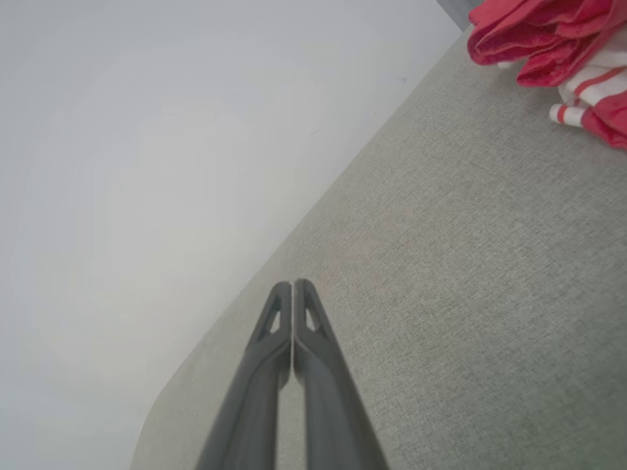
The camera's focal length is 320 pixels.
proximity winner the spot at (81, 64) vs the spot at (439, 42):
The spot at (81, 64)
extra depth of the spot at (155, 422) over the spot at (500, 452):
41.1cm
estimated 3D distance, the spot at (584, 307) to the spot at (155, 422):
65.1cm
nearer of the spot at (330, 137) and the spot at (584, 307):
The spot at (584, 307)
estimated depth of the spot at (192, 209):
58.3cm
